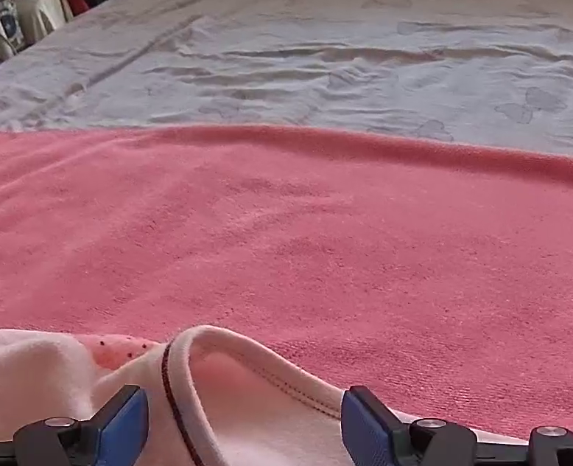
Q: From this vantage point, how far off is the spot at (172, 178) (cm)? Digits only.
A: 31.1
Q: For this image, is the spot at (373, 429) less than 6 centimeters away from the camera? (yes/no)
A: No
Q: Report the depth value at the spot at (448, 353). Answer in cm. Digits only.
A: 19.6
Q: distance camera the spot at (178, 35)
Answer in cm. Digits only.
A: 53.3
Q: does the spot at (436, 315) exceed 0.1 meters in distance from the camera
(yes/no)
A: Yes
